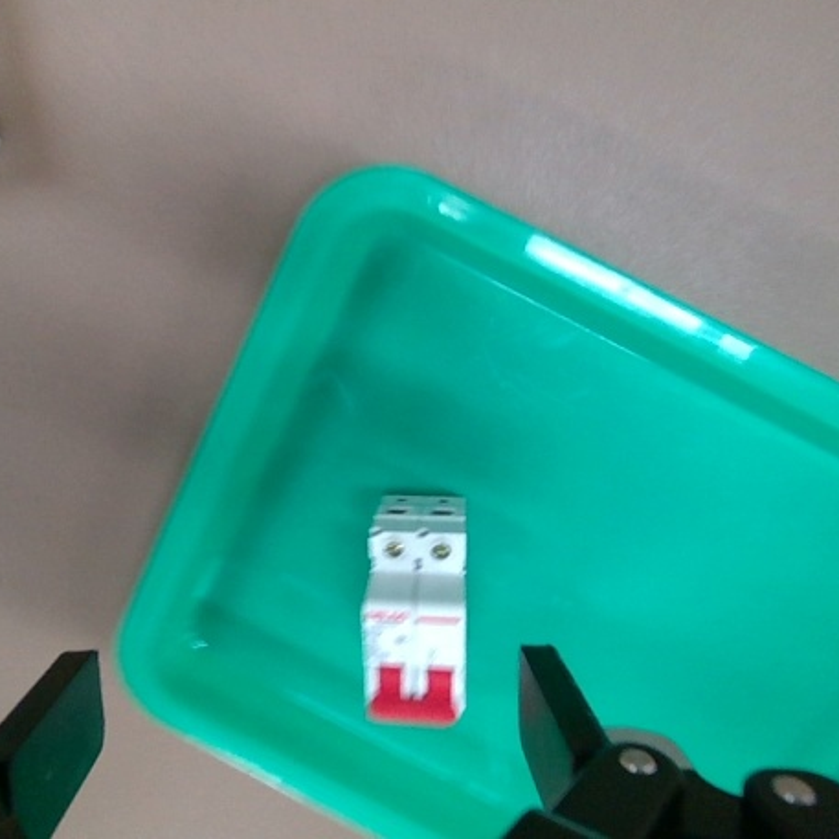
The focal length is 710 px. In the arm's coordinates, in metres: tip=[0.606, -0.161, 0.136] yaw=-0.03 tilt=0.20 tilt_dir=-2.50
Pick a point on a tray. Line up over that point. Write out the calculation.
Tray: at (696, 516)
Spot straight below the gripper: (380, 461)
Offset right in the picture ≈ 0.131 m
Offset up in the picture ≈ -0.020 m
Picture right, in the arm's axes = (cos(yaw), sin(yaw)) = (cos(-0.03), sin(-0.03)) = (1.000, -0.030)
Picture up, in the arm's axes = (-sin(yaw), cos(yaw)) = (0.030, 1.000)
Move = offset right × picture right + offset up × picture up = 0.131 × (1.000, -0.030) + (-0.020) × (0.030, 1.000) = (0.130, -0.024) m
Goal = tip + move = (0.606, -0.161) + (0.130, -0.024) = (0.736, -0.185) m
Length of the move = √(0.130² + (-0.024)²) = 0.132 m
Lined up before the move (within 0.02 m)? 0.132 ≥ 0.02, so no
